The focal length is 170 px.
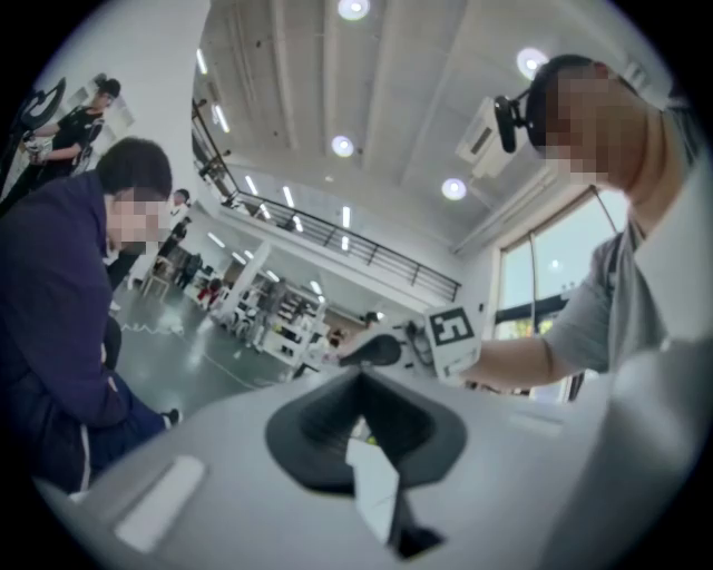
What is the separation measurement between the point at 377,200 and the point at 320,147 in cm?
297.3

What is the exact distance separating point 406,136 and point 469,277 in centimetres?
425.0

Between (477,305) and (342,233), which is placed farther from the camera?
(342,233)

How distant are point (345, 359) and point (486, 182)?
5.26 m

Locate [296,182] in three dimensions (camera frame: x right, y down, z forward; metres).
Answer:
(-2.045, -3.415, 4.934)

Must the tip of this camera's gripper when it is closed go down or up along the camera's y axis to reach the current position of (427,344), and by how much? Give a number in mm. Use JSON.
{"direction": "down", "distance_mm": 32}

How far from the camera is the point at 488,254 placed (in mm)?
3607

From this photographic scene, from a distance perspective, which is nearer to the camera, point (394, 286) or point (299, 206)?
point (394, 286)

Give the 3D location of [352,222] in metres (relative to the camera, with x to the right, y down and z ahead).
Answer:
(-0.237, -2.689, 7.037)

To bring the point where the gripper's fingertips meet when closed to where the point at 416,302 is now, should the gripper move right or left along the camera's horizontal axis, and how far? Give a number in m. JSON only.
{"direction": "right", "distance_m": 1.389}

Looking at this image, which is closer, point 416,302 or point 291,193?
point 416,302

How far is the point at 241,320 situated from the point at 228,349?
106.2 centimetres

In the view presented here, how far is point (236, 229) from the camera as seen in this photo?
4150mm

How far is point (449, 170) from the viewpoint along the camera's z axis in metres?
3.77

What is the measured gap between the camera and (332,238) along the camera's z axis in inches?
177.95

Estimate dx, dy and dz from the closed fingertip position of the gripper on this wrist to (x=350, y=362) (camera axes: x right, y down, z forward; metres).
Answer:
(-0.021, 0.076, 0.149)

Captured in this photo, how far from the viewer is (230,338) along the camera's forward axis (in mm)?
2731

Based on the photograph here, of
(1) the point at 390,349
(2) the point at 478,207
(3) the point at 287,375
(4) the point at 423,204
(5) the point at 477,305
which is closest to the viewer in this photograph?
(1) the point at 390,349

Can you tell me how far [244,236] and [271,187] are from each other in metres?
3.71

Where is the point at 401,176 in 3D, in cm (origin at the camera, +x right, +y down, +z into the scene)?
(140.7, -347.9, 479.6)

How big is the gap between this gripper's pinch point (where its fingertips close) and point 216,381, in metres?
2.17

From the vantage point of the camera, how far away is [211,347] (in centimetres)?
191.1

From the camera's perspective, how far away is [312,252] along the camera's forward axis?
13.147 ft

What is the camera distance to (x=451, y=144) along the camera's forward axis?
313.4 centimetres

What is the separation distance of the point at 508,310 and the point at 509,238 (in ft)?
5.78

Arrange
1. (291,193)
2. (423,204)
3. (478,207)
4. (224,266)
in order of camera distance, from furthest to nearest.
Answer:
(224,266) > (291,193) > (423,204) > (478,207)

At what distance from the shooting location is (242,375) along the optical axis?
69.28 inches
